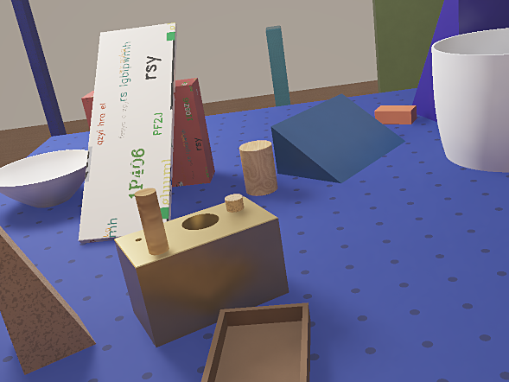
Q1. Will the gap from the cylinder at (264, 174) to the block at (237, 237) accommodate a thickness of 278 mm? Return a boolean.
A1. False

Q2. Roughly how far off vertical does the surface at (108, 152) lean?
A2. 49°.

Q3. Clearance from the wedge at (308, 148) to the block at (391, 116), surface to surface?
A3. 49 mm.

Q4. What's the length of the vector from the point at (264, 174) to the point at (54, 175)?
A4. 256 mm.

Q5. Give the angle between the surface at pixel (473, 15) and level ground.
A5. 90°.

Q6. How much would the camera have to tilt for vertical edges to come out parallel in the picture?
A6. 21°.

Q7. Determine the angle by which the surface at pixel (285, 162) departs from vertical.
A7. 0°.

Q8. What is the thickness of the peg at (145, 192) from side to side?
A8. 12 mm.

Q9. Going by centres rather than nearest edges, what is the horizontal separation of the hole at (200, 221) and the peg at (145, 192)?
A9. 40 mm.

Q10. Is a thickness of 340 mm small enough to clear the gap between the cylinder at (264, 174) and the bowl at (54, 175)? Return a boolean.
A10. False

